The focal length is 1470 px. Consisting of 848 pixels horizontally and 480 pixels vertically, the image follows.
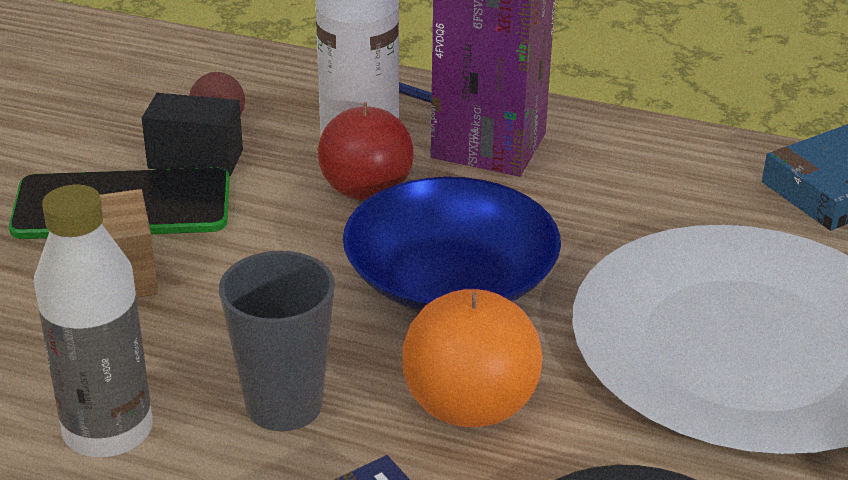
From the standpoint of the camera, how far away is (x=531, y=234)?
995 mm

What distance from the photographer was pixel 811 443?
83.9 centimetres

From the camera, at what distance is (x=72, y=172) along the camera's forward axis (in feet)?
3.552

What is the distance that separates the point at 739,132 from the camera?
44.79 inches

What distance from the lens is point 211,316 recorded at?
0.949 meters

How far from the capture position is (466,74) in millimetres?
1050

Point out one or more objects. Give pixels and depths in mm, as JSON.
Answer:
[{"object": "plate", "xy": [724, 335], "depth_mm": 933}, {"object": "bottle", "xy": [91, 328], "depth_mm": 789}]

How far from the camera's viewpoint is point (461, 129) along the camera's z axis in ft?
3.537

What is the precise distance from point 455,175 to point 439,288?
0.464 ft

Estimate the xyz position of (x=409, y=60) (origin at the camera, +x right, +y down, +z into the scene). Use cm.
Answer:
(-2.6, -31.8, 259.4)

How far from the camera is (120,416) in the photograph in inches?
32.75

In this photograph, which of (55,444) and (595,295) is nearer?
(55,444)

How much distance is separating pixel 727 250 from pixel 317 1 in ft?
1.104

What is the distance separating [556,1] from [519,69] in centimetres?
179.3

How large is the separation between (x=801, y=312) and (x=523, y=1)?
0.915ft

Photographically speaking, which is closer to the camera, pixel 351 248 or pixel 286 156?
pixel 351 248

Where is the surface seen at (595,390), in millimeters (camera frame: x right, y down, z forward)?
(105, 92, 896)

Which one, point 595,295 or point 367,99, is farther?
point 367,99
